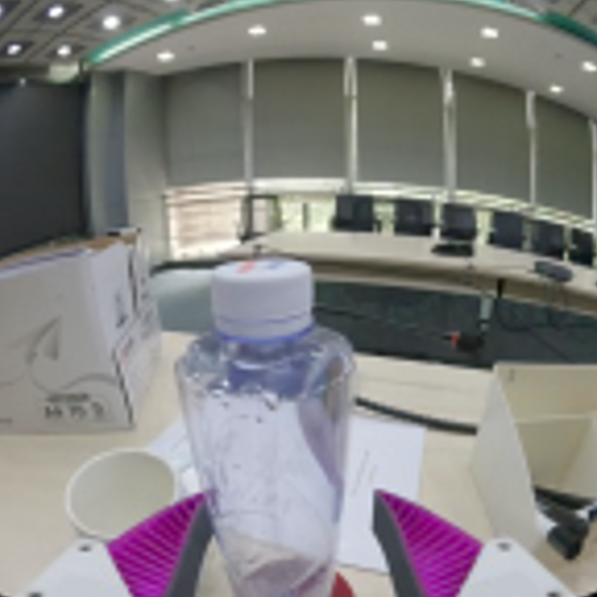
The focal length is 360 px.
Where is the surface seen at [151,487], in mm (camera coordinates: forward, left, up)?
(221, 108, -132)

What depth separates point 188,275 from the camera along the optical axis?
15.083 feet

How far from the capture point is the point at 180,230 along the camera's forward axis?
5.177 metres

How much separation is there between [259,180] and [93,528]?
510.0cm

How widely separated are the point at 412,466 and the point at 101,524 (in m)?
0.302

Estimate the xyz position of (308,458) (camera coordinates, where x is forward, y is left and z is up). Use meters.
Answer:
(0.107, -0.003, -0.050)

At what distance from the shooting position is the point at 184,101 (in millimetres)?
4632

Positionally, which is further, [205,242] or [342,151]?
[205,242]

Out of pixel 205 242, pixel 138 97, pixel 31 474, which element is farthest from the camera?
pixel 205 242

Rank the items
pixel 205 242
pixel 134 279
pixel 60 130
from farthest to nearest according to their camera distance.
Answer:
pixel 205 242 > pixel 60 130 > pixel 134 279

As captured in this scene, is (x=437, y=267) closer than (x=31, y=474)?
No

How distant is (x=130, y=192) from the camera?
4167mm

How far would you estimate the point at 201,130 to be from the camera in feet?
15.576

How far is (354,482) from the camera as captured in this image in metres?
0.317

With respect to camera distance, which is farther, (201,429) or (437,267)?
(437,267)

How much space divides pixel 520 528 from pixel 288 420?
9.58 inches

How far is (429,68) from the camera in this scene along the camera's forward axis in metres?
4.151

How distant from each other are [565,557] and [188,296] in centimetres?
378.6

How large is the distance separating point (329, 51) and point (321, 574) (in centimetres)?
526.5

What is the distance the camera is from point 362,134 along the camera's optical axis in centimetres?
460.0

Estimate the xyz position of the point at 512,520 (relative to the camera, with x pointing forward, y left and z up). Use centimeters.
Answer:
(21.3, -17.6, -17.0)

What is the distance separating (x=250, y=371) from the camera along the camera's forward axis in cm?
10.2

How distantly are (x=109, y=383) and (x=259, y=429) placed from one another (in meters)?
0.343
